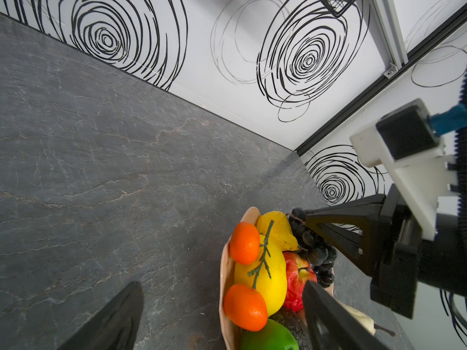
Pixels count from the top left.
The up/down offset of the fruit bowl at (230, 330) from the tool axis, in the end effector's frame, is 12.3 cm down.
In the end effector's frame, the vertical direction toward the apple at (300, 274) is down.
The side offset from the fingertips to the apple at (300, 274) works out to 10.2 cm to the right.
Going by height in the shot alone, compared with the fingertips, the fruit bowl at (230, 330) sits lower.
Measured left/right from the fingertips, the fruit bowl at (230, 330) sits 0.8 cm to the right.
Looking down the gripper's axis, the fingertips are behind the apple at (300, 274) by 11.3 cm.
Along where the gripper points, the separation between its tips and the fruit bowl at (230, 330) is 4.8 cm.
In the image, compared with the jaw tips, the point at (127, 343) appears lower.
